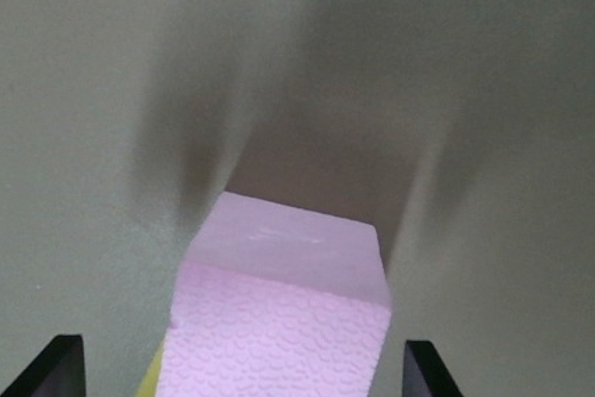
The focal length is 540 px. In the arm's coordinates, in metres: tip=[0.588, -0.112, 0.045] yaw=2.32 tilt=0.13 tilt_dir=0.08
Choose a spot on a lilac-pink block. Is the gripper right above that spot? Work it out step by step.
Lilac-pink block: pixel (281, 309)
Spot straight below the gripper: (244, 367)
Error right in the picture ≈ 0.013 m
Error up in the picture ≈ 0.025 m
Picture right, in the arm's axes = (cos(yaw), sin(yaw)) = (cos(2.32), sin(2.32)) = (-0.681, 0.732)
Picture up, in the arm's axes = (-sin(yaw), cos(yaw)) = (-0.732, -0.681)
Move = error right · picture right + error up · picture up = 0.013 · (-0.681, 0.732) + 0.025 · (-0.732, -0.681) = (-0.027, -0.008) m
Target = tip + move = (0.588, -0.112) + (-0.027, -0.008) = (0.561, -0.120) m
Distance to move = √((-0.027)² + (-0.008)²) = 0.028 m
Lined up (within 0.02 m)? 0.028 ≥ 0.02, so no
